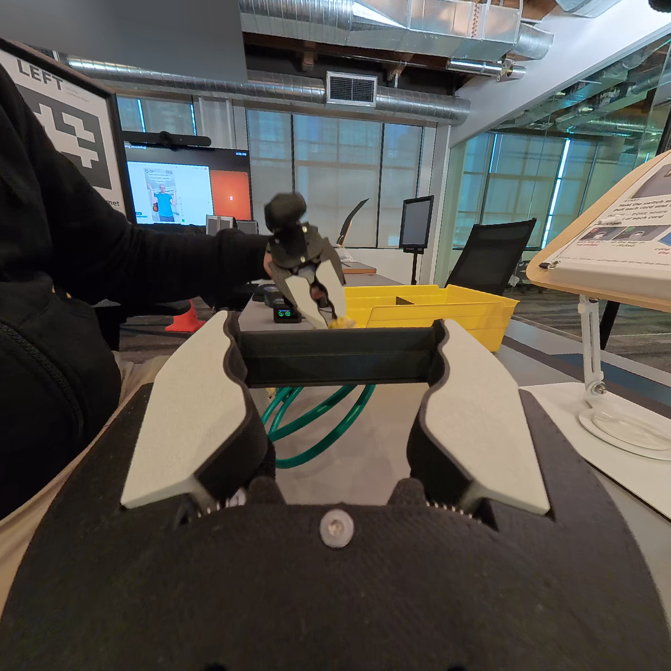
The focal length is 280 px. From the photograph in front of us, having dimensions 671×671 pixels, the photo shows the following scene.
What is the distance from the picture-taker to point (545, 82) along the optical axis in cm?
294.5

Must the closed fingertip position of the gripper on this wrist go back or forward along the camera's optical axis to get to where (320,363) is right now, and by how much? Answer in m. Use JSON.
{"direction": "back", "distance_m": 0.026}

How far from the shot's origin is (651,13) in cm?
209.9

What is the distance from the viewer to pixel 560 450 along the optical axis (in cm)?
6.7

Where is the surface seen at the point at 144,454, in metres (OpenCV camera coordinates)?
(-0.044, 0.027, 0.065)

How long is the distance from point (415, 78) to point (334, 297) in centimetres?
549.8

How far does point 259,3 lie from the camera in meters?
2.335

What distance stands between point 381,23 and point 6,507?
3.763 m

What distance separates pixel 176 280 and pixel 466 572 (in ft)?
1.711

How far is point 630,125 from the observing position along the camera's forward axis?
3.787 m

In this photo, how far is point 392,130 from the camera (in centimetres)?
471.4

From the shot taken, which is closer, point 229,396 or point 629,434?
point 229,396

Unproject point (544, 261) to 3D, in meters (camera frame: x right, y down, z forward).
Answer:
(0.281, -0.100, 0.378)

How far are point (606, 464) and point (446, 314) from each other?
10.89 inches

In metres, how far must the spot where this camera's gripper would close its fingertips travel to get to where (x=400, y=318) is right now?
0.342

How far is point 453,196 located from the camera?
483.5cm

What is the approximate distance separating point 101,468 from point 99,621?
3.1cm

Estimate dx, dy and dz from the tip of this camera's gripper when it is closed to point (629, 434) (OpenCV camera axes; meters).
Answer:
(0.312, 0.115, 0.155)

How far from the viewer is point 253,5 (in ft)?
7.665

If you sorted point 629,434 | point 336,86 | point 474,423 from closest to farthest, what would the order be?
point 474,423 → point 629,434 → point 336,86

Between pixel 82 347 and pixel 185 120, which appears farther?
pixel 185 120

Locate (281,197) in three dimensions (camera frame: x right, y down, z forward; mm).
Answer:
(-57, -146, 298)

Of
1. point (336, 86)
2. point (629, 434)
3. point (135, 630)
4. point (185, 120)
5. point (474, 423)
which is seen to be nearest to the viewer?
point (135, 630)

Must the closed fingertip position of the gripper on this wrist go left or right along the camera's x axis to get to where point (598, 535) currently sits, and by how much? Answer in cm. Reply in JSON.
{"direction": "right", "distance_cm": 4.9}

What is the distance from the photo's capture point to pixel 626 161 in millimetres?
4100

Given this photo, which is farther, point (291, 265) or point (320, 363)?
point (291, 265)

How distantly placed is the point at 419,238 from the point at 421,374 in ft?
6.217
